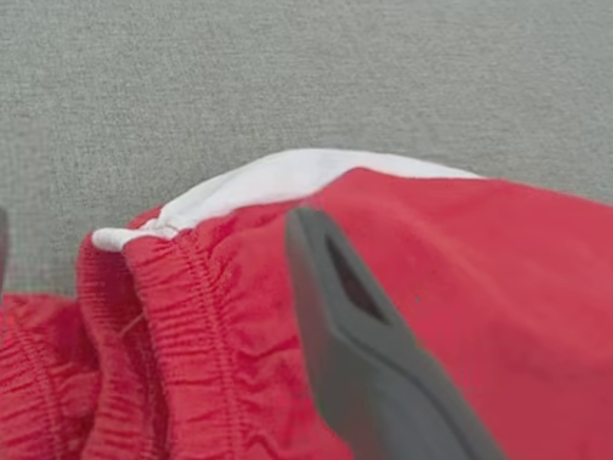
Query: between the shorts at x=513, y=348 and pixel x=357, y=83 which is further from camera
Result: Pixel x=357, y=83 is further.
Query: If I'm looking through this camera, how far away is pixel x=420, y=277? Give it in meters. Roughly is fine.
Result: 0.19 meters from the camera.
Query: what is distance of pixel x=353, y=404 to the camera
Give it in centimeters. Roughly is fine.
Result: It's roughly 8 centimeters from the lens.
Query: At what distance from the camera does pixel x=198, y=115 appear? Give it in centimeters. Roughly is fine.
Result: Somewhere near 27 centimeters.
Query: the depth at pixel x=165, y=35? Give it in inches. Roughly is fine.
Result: Roughly 11 inches from the viewpoint.
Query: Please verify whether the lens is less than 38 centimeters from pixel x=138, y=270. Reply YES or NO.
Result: YES
